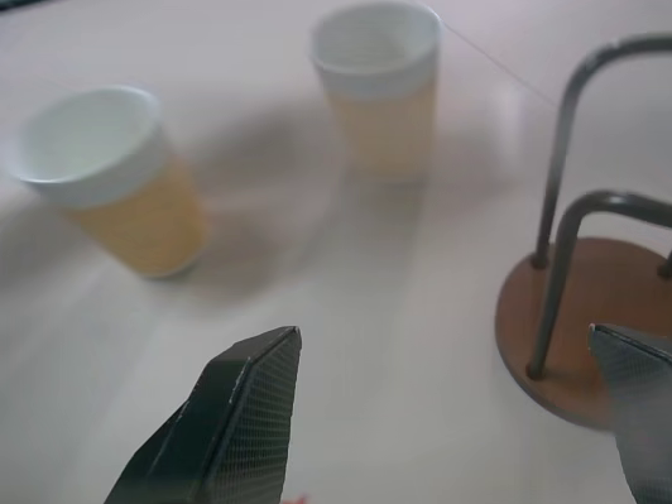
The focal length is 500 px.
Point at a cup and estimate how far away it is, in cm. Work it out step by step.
Pixel: (142, 219)
Edges: (80, 227), (162, 126)
Size in the image = sqrt((162 - 80)^2 + (227 - 126)^2) = 130 px
Physical size ≈ 6.6 cm
Distance from the camera = focal length * physical size / size in the image = 500 * 6.6 / 130 = 25.4 cm
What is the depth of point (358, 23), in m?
0.287
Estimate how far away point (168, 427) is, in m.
0.066
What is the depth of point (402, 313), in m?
0.264
